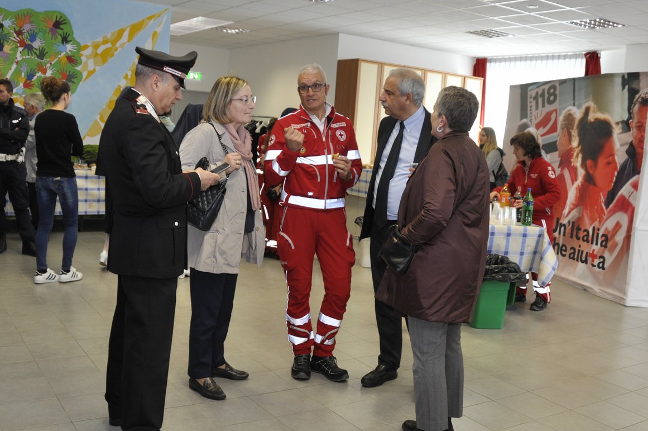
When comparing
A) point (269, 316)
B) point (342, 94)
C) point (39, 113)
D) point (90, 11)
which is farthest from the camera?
point (342, 94)

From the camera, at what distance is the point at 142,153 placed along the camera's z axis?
2565 mm

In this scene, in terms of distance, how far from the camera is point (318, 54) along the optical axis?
13590 millimetres

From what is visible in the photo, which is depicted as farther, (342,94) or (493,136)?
(342,94)

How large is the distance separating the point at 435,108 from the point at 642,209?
14.3 ft

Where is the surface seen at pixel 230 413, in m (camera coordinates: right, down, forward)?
(-0.47, 1.00, 3.32)

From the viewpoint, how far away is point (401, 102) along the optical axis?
145 inches

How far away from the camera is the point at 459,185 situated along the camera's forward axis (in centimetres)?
290

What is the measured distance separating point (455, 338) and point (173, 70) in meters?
1.73

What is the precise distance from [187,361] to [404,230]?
1830 millimetres

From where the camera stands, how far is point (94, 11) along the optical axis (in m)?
10.2

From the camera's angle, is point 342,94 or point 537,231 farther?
point 342,94

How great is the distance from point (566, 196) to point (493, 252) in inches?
91.9

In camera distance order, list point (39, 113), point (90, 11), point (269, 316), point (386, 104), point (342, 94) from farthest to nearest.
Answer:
point (342, 94) > point (90, 11) > point (39, 113) > point (269, 316) > point (386, 104)

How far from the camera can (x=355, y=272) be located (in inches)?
281

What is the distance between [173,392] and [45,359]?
889 millimetres

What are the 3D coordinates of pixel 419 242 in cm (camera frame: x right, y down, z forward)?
(42, 12, 291)

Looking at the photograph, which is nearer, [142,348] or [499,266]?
[142,348]

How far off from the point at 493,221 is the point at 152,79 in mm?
3714

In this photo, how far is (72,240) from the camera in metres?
5.80

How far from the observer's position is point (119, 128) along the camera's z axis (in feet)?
8.55

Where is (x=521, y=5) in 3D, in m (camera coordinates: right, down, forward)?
(2.67, -2.83, 8.90)

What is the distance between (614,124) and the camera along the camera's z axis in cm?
677
